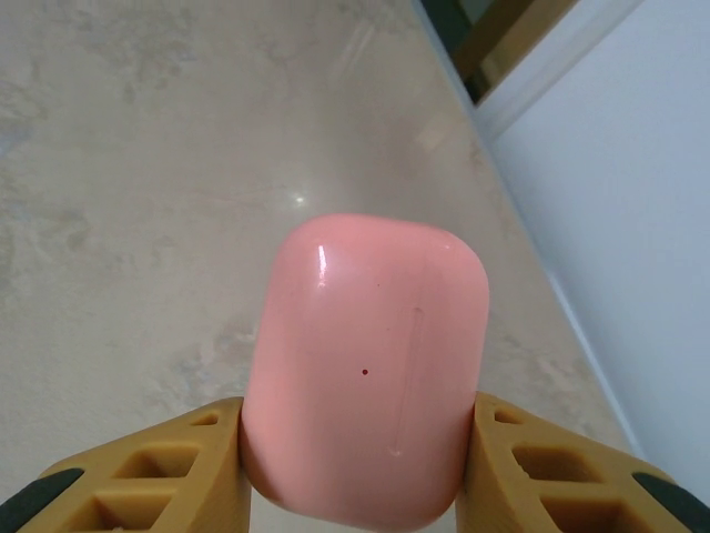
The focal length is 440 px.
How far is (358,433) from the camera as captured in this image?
7.7 centimetres

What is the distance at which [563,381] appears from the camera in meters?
0.441

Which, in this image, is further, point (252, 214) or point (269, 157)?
point (269, 157)

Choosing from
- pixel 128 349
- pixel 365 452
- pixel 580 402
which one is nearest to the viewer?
pixel 365 452

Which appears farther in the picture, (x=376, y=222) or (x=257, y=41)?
(x=257, y=41)

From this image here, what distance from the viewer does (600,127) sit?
0.535 meters

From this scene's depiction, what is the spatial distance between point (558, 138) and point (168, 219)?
506 millimetres

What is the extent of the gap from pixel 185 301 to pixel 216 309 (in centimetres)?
2.2

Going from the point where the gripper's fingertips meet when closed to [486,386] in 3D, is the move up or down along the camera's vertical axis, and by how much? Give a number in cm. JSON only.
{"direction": "down", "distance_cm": 7.7}

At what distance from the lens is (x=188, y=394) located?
10.95 inches

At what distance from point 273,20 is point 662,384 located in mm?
608

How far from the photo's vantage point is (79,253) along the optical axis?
0.286 metres

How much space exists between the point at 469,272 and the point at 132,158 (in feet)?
1.069

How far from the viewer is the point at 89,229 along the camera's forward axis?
0.295 metres

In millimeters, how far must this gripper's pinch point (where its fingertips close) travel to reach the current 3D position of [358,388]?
20

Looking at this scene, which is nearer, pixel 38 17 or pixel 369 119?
pixel 38 17

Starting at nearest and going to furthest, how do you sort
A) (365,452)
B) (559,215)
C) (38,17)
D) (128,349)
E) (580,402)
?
(365,452)
(128,349)
(38,17)
(580,402)
(559,215)

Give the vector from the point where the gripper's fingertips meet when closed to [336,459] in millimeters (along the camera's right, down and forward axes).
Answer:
(-3, 0, -17)

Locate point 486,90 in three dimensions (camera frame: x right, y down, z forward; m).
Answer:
(0.207, -0.268, 0.672)

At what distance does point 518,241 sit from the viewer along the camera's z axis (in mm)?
511

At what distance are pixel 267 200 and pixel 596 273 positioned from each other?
16.94 inches

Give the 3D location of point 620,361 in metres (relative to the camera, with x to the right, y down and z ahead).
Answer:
(0.333, 0.121, 0.538)

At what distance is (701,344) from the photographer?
18.30 inches

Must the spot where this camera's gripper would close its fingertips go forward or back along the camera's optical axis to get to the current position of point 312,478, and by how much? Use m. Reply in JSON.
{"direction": "back", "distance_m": 0.017}

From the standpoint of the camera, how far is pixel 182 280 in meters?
0.309

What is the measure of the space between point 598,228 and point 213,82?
0.479 metres

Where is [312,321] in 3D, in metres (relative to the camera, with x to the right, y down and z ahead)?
(-0.007, 0.010, 0.079)
